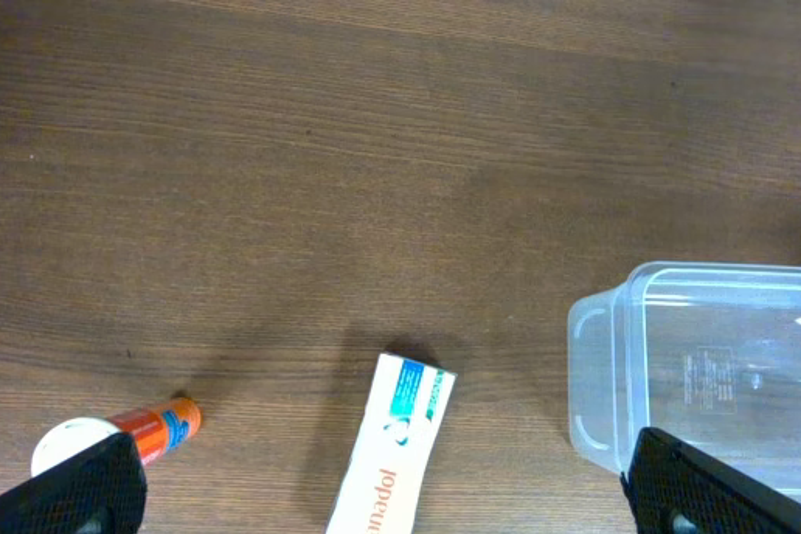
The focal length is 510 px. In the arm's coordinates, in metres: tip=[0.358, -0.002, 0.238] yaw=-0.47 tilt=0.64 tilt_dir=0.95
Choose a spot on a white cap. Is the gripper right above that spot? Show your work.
White cap: pixel (76, 433)
Going straight down, the gripper lands at: (347, 393)
Error right in the picture ≈ -0.107 m
Error up in the picture ≈ -0.010 m
Picture right, in the arm's axes = (cos(yaw), sin(yaw)) = (cos(-0.47), sin(-0.47)) = (0.892, -0.453)
Picture up, in the arm's axes = (-sin(yaw), cos(yaw)) = (0.453, 0.892)
Move = error right × picture right + error up × picture up = -0.107 × (0.892, -0.453) + (-0.010) × (0.453, 0.892) = (-0.100, 0.040) m
Target = tip + move = (0.358, -0.002) + (-0.100, 0.040) = (0.258, 0.038) m
Length of the move = √((-0.100)² + 0.040²) = 0.108 m
Lined up (within 0.02 m)? 0.108 ≥ 0.02, so no
